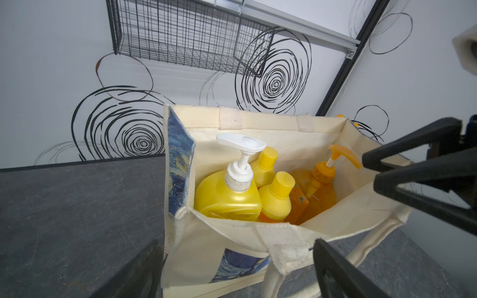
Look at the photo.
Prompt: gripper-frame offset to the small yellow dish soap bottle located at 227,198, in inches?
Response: The gripper should go 0.5in left, 2.2in down and 4.0in forward.

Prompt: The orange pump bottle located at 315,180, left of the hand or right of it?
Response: Right!

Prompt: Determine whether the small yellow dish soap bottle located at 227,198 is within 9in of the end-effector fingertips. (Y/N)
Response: Y

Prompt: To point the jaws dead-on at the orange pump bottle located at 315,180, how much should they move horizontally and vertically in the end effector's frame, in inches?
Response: In gripper coordinates, pointing the fingers straight at the orange pump bottle located at 315,180 calls for a shift of 5.8in right and 3.9in down.

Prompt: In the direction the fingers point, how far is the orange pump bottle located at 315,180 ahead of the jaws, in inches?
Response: 7.5in in the pointing direction.

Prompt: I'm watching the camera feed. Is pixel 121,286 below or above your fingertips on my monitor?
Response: Pixel 121,286 appears below the fingertips in the picture.

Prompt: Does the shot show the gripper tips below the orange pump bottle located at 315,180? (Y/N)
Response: Y.

